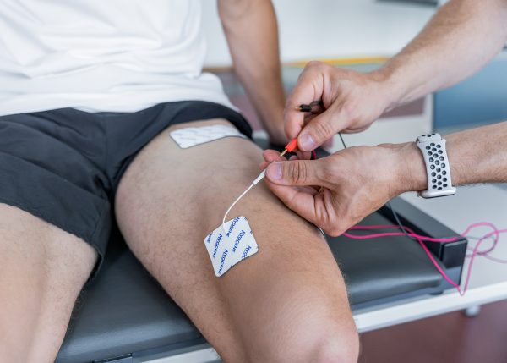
- what length is the white electrode pad at [203, 134]
Measure in cm. Answer in a sentence.
- The actual length of the white electrode pad at [203, 134] is close to 8.9 cm.
- what is distance of the white electrode pad at [203, 134] to the camera
Measure in cm. Answer in a sentence.
- The range from the camera to the white electrode pad at [203, 134] is 94.2 cm.
